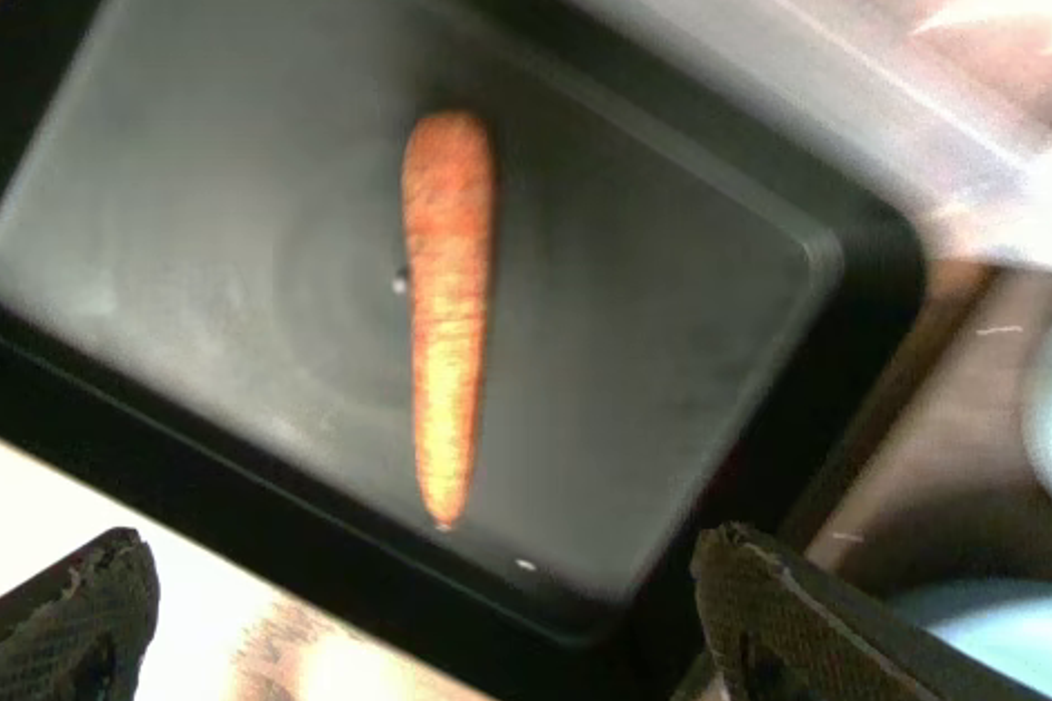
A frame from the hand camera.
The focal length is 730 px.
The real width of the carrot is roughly 22 mm.
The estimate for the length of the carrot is 131 mm.
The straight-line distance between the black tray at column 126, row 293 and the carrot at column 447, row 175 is 112 mm.
